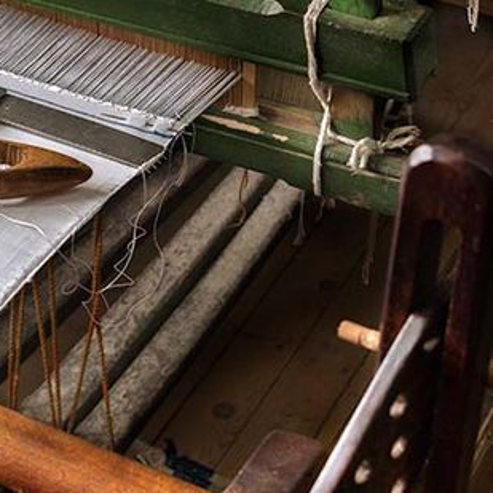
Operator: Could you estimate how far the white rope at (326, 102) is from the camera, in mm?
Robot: 1885 millimeters.
